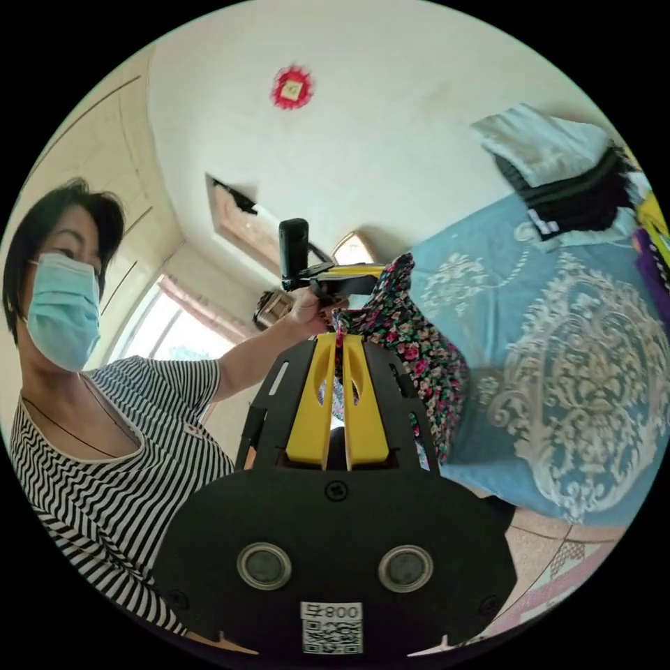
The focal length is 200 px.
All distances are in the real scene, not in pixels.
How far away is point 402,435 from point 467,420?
0.367m

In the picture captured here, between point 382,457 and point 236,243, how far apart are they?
2.805 m

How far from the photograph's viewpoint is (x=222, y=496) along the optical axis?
0.129ft

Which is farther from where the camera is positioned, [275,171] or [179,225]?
[179,225]

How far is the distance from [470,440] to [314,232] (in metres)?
1.585

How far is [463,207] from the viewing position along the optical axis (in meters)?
0.699

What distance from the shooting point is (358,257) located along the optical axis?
129.5 centimetres

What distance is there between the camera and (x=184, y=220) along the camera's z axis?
209.8 cm

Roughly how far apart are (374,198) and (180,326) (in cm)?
362.5

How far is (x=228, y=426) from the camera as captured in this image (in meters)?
2.905

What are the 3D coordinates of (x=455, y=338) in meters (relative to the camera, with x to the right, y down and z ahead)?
(0.311, -0.010, 0.475)

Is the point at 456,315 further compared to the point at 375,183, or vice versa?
the point at 375,183

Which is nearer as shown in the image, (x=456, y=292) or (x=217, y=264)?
(x=456, y=292)

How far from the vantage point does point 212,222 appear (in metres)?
1.903

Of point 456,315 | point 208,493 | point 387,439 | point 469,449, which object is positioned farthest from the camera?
point 456,315

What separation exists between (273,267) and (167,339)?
2.434m

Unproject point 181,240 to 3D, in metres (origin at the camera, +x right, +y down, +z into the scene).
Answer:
(-2.788, -1.798, 2.568)

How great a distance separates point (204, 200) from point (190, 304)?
5.960 feet

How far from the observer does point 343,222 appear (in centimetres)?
120.1

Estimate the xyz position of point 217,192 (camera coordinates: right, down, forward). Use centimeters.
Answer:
(-128.6, -157.3, 149.7)

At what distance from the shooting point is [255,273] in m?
2.557

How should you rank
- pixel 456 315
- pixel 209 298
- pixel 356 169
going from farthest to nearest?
pixel 209 298
pixel 356 169
pixel 456 315

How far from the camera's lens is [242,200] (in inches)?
52.76
